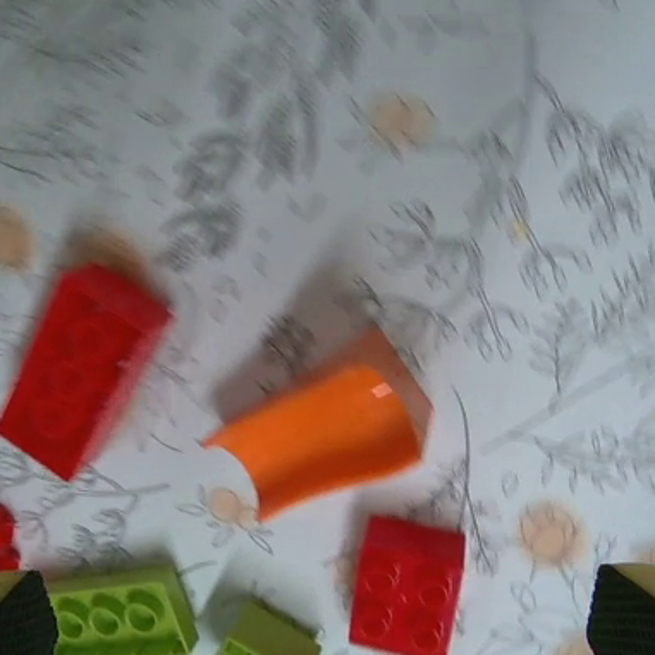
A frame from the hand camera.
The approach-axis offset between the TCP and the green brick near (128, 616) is 109mm.
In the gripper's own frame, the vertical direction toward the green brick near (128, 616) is down.
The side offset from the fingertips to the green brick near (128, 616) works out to 68mm to the left.
